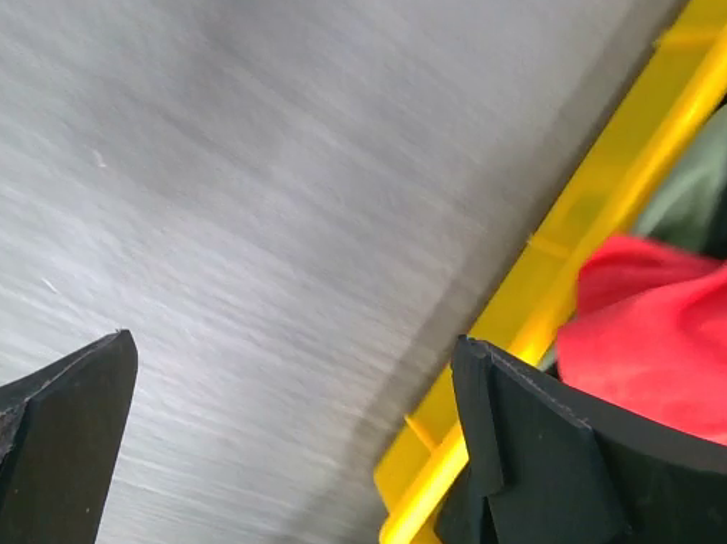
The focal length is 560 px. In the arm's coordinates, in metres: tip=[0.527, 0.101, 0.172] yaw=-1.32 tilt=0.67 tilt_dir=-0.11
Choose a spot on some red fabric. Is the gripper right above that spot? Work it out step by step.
Red fabric: at (664, 340)
Going straight down, the gripper lands at: (223, 248)
Error right in the image ≈ 0.158 m
Error up in the image ≈ -0.022 m
Image right, in the arm's axes = (cos(yaw), sin(yaw)) = (cos(-1.32), sin(-1.32)) = (0.248, -0.969)
Image up, in the arm's axes = (-sin(yaw), cos(yaw)) = (0.969, 0.248)
Move = error right * image right + error up * image up = 0.158 * (0.248, -0.969) + (-0.022) * (0.969, 0.248) = (0.018, -0.159) m
New position = tip + move = (0.527, 0.101) + (0.018, -0.159) = (0.545, -0.058) m
Distance to move = sqrt(0.018^2 + (-0.159)^2) = 0.160 m
Lined up (within 0.02 m)? 0.160 >= 0.02, so no
